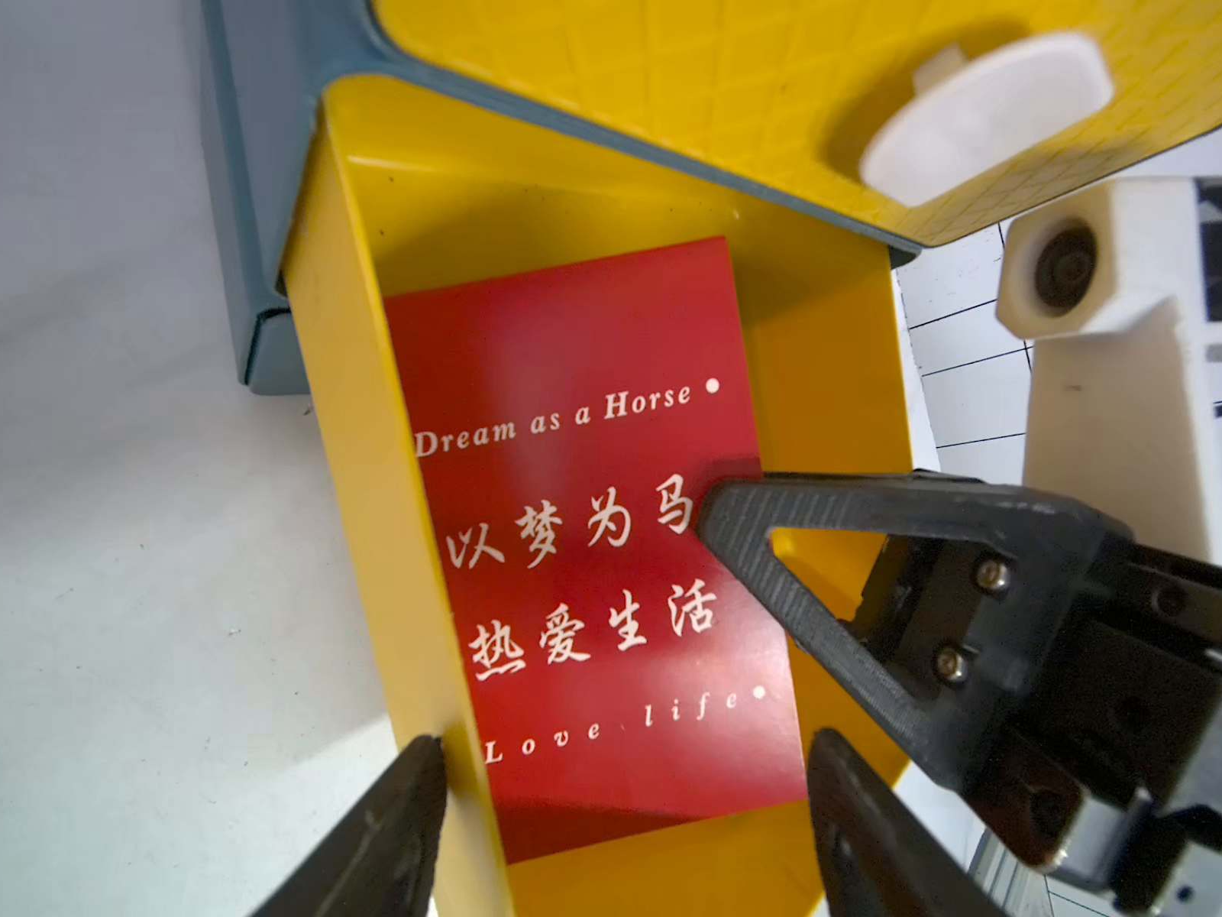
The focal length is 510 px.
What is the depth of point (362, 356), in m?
0.082
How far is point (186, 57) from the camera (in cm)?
17.4
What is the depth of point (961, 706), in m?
0.113
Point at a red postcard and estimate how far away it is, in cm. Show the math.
Location: (577, 390)
Edges: (553, 268), (674, 823)
Apparent span = √((674 - 553)² + (823 - 268)²) = 568 px
Physical span ≈ 13.4 cm
Distance from the camera = focal length × physical span / apparent span = 510 × 13.4 / 568 = 12.0 cm
